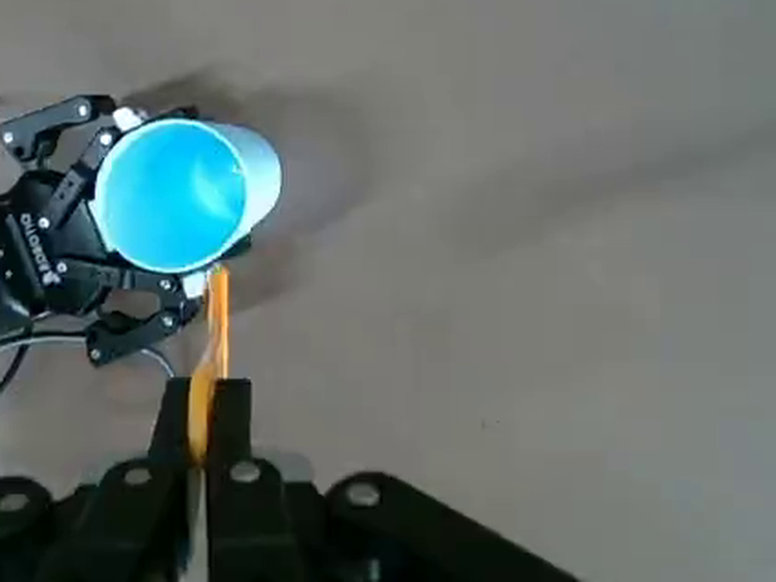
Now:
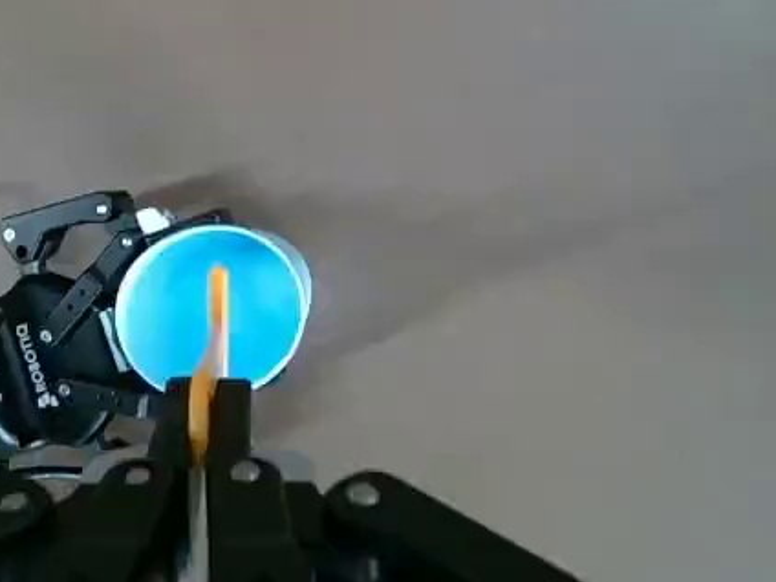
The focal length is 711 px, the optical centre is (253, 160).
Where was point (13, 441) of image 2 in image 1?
[24, 312]
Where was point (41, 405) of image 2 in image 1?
[45, 281]
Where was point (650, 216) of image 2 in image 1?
[584, 94]
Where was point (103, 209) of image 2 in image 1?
[84, 111]
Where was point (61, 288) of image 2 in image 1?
[54, 181]
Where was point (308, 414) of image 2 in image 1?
[283, 283]
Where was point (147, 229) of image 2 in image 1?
[123, 127]
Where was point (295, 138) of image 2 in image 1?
[260, 36]
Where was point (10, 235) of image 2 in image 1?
[8, 137]
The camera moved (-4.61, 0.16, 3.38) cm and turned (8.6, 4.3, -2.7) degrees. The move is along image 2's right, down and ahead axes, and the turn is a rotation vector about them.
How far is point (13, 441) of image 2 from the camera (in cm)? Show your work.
Same point in image 1: (24, 312)
Lens distortion: small
Corrected for the turn = (24, 312) rotated by (-8.6, -4.3, 2.7) degrees = (-59, 421)
Shift in x = -59 - 13 = -72 px
Pixels from centre = -59 - 253 = -312 px
Depth = (focal length * move right - pixels from centre * move ahead) / shift = (711 * (-4.61) - (-312) * 3.38) / (-72) = (-3277.71 - (-1054.56)) / (-72) = -2223.15 / (-72) = 30.9 cm
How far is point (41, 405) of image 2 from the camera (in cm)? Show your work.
Same point in image 1: (45, 281)
Lens distortion: small
Corrected for the turn = (45, 281) rotated by (-8.6, -4.3, 2.7) degrees = (-32, 387)
Shift in x = -32 - 41 = -73 px
Pixels from centre = -32 - 253 = -285 px
Depth = (focal length * move right - pixels from centre * move ahead) / shift = (711 * (-4.61) - (-285) * 3.38) / (-73) = (-3277.71 - (-963.3)) / (-73) = -2314.41 / (-73) = 31.7 cm
